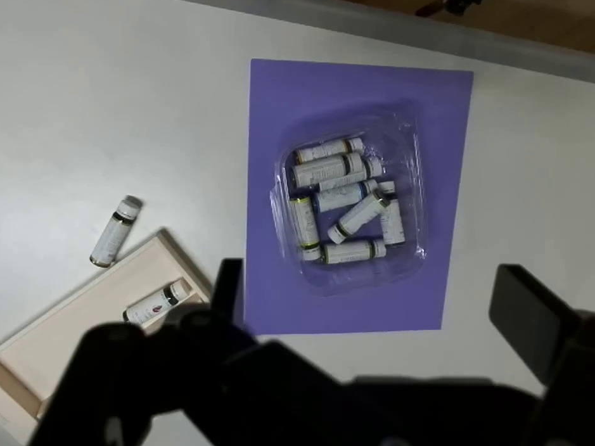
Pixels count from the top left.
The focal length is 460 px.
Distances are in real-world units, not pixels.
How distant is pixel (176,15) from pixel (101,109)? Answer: 5.1 inches
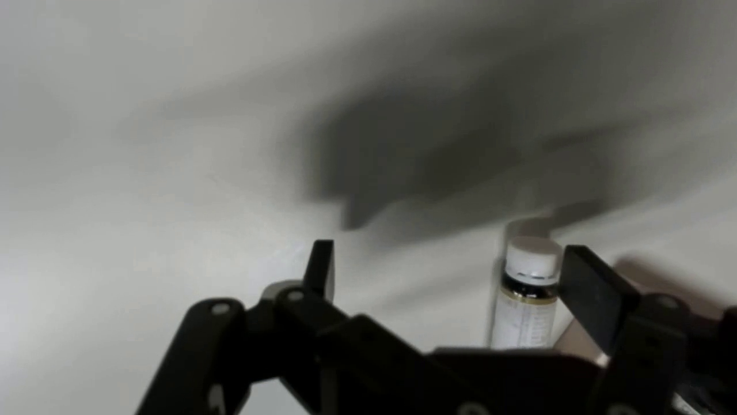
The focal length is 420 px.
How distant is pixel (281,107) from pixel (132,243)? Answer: 3.7 inches
